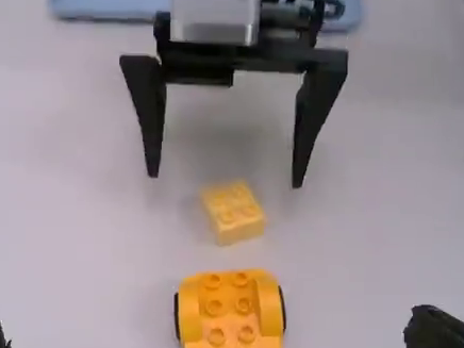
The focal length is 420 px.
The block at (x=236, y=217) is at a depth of 11.1 inches.
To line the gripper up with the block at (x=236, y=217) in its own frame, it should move 0.8 inches right and 2.9 inches down.
